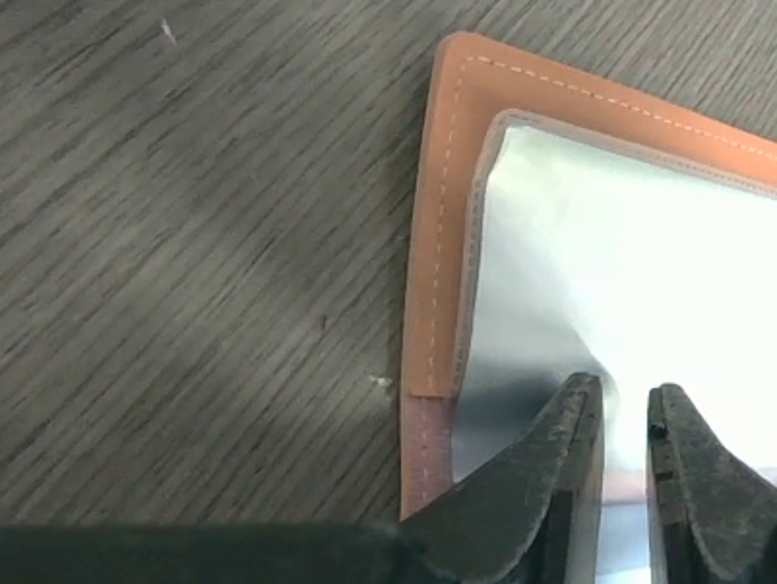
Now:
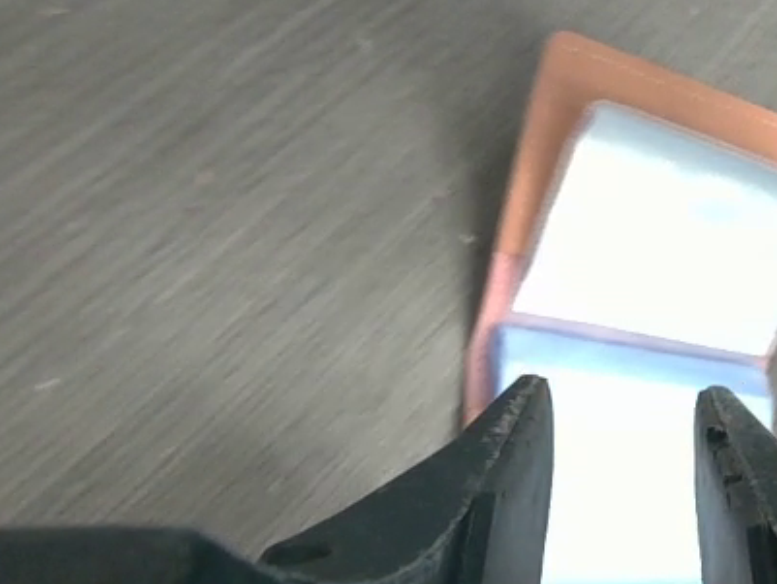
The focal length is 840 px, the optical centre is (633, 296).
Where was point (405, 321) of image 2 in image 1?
hidden
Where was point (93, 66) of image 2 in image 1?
out of view
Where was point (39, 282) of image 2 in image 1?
out of view
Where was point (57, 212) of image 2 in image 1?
out of view
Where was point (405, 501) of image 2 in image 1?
on the gripper
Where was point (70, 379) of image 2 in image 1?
out of view
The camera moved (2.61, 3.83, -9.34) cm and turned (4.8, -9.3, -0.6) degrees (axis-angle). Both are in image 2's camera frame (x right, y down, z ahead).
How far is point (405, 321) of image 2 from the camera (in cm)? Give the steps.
Match in image 1: hidden, so can't triangulate
Depth ≈ 21.0 cm
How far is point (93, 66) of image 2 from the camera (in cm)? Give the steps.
Match in image 1: out of view, so can't triangulate
Depth ≈ 17.6 cm
